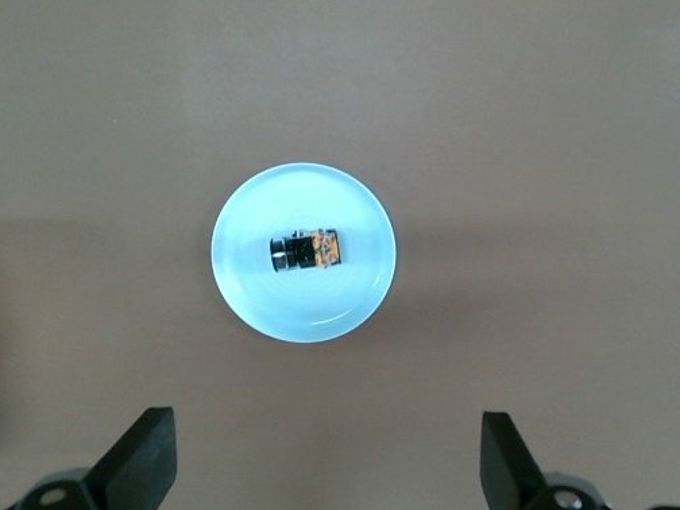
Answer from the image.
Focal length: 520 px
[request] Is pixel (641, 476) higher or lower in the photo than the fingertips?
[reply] Lower.
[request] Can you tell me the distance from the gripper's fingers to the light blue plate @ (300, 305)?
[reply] 388mm.
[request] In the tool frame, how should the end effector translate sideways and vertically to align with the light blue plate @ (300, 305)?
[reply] Left 56mm, down 59mm.
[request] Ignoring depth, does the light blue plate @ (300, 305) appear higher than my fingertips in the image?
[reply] Yes.
